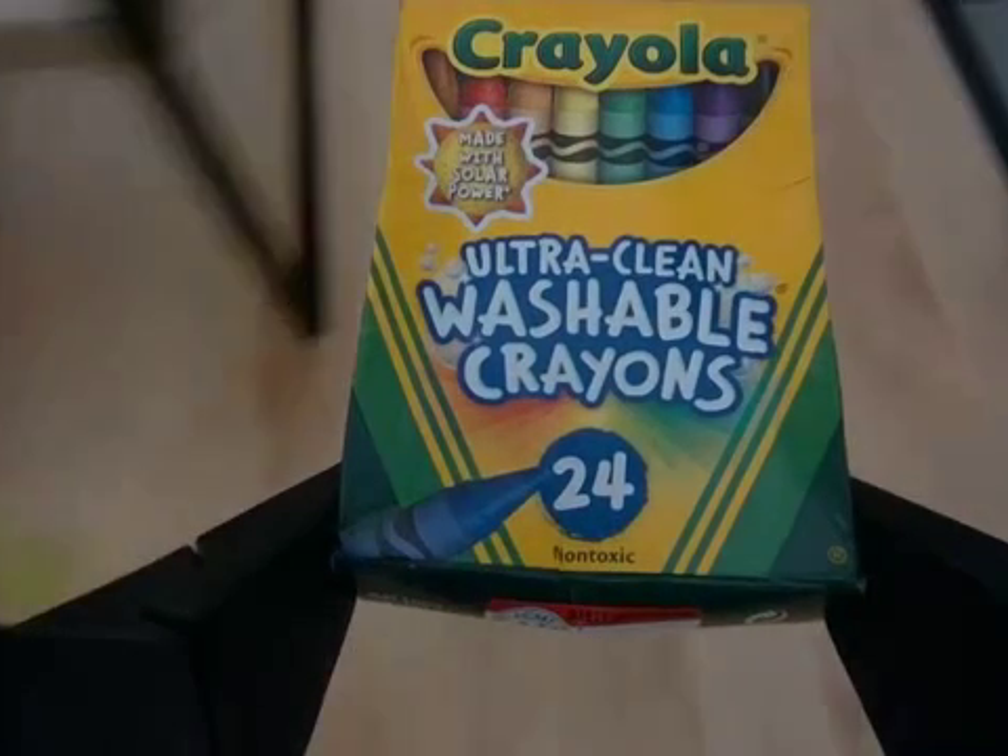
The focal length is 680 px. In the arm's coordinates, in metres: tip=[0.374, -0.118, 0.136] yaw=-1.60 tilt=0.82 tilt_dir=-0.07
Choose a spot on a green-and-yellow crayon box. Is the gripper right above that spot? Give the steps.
Green-and-yellow crayon box: pixel (586, 295)
Going straight down, the gripper lands at: (592, 503)
Gap right in the image: about -0.003 m
Gap up in the image: about 0.023 m
Image right, in the arm's axes = (cos(yaw), sin(yaw)) = (cos(-1.60), sin(-1.60)) = (-0.029, -1.000)
Image up, in the arm's axes = (-sin(yaw), cos(yaw)) = (1.000, -0.029)
Move = gap right * image right + gap up * image up = -0.003 * (-0.029, -1.000) + 0.023 * (1.000, -0.029) = (0.023, 0.002) m
New position = tip + move = (0.374, -0.118) + (0.023, 0.002) = (0.397, -0.116) m
Distance to move = sqrt(0.023^2 + 0.002^2) = 0.023 m
Lined up (within 0.02 m)? 0.023 >= 0.02, so no
